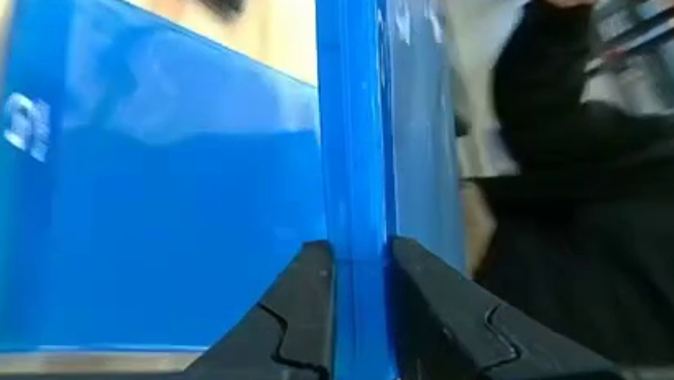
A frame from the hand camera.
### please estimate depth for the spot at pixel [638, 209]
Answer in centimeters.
Around 57.8 cm

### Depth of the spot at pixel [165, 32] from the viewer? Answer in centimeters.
Around 22.4 cm

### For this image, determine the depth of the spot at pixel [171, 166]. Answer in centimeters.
Around 20.6 cm

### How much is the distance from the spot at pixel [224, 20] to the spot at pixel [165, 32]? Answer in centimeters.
Around 7.8 cm

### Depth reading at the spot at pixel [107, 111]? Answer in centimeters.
Around 19.0 cm

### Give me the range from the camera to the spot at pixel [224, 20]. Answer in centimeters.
Around 29.6 cm

